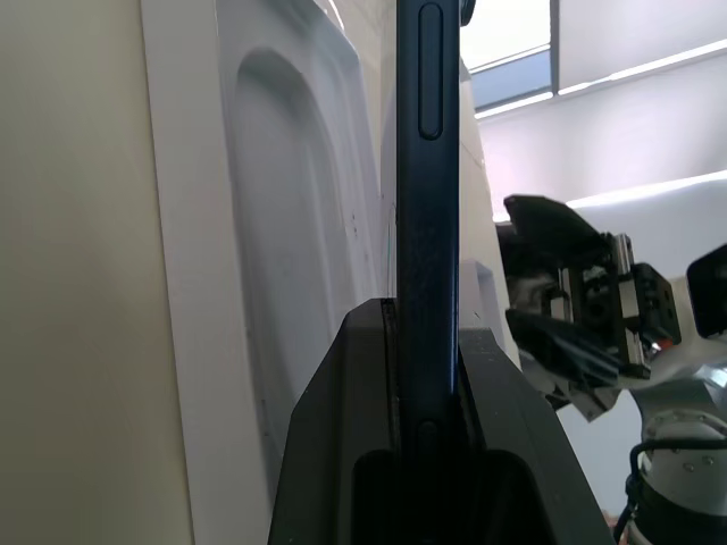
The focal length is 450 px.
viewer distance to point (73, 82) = 3.6 inches
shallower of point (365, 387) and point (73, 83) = point (365, 387)
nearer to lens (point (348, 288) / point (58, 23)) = point (58, 23)
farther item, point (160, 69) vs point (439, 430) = point (160, 69)
